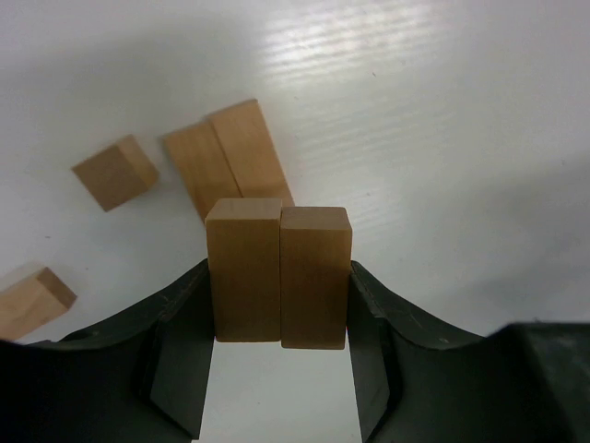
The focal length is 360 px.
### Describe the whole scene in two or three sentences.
A dark gripper holds two tan wooden-looking blocks side by side above a pale surface. More blocks of a similar colour rest on the surface toward the left. The right side of the surface is mostly empty, apart from soft shadows and reflections.

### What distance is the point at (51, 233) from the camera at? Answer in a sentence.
The depth at the point at (51, 233) is 19.3 cm.

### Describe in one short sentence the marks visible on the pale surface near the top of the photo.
Faint rows of small light streaks and dark specks run across the pale surface.

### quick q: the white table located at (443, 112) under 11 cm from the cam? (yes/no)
No.

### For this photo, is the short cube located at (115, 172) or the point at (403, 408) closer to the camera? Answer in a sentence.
Of the short cube located at (115, 172) and the point at (403, 408), the shallower in depth is the point at (403, 408).

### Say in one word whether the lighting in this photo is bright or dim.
Dim

